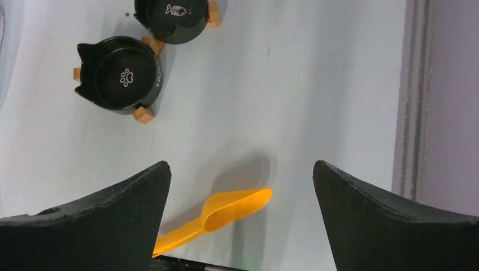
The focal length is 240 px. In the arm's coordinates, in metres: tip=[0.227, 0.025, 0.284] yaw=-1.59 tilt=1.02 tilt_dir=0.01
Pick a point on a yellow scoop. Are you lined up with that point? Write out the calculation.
Yellow scoop: pixel (228, 206)
Where the gripper would land if lowered vertically: (248, 168)
Gap right in the picture ≈ -0.031 m
Gap up in the picture ≈ -0.058 m
Picture right, in the arm's axes = (cos(yaw), sin(yaw)) = (cos(-1.59), sin(-1.59)) = (-0.019, -1.000)
Picture up, in the arm's axes = (-sin(yaw), cos(yaw)) = (1.000, -0.019)
Move = gap right × picture right + gap up × picture up = -0.031 × (-0.019, -1.000) + (-0.058) × (1.000, -0.019) = (-0.057, 0.032) m
New position = tip + move = (0.227, 0.025) + (-0.057, 0.032) = (0.170, 0.057) m
Distance to move = √((-0.057)² + 0.032²) = 0.065 m
Lined up (within 0.02 m)? 0.065 ≥ 0.02, so no
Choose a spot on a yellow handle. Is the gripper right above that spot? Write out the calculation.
Yellow handle: pixel (190, 231)
Where the gripper would land if lowered vertically: (248, 168)
Gap right in the picture ≈ -0.092 m
Gap up in the picture ≈ -0.099 m
Picture right, in the arm's axes = (cos(yaw), sin(yaw)) = (cos(-1.59), sin(-1.59)) = (-0.019, -1.000)
Picture up, in the arm's axes = (-sin(yaw), cos(yaw)) = (1.000, -0.019)
Move = gap right × picture right + gap up × picture up = -0.092 × (-0.019, -1.000) + (-0.099) × (1.000, -0.019) = (-0.097, 0.094) m
New position = tip + move = (0.227, 0.025) + (-0.097, 0.094) = (0.130, 0.119) m
Distance to move = √((-0.097)² + 0.094²) = 0.135 m
Lined up (within 0.02 m)? 0.135 ≥ 0.02, so no
